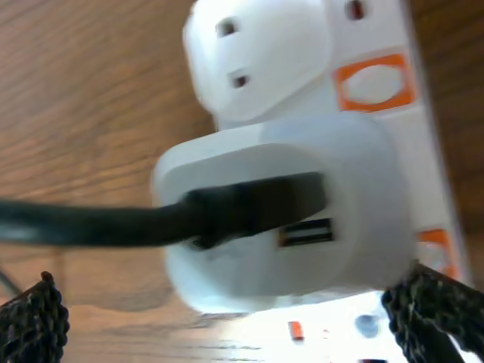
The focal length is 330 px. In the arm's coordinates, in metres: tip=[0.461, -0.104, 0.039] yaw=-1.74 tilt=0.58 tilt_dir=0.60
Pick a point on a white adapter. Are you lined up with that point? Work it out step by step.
White adapter: pixel (247, 270)
Going straight down, the gripper lands at: (213, 300)
Gap right in the image: about 0.013 m
Gap up in the image: about 0.012 m
Image right, in the arm's axes = (cos(yaw), sin(yaw)) = (cos(-1.74), sin(-1.74)) = (-0.168, -0.986)
Image up, in the arm's axes = (-sin(yaw), cos(yaw)) = (0.986, -0.168)
Move = gap right * image right + gap up * image up = 0.013 * (-0.168, -0.986) + 0.012 * (0.986, -0.168) = (0.010, -0.015) m
Goal = tip + move = (0.461, -0.104) + (0.010, -0.015) = (0.471, -0.119) m
Distance to move = sqrt(0.010^2 + (-0.015)^2) = 0.018 m
Lined up (within 0.02 m)? 0.018 < 0.02, so yes
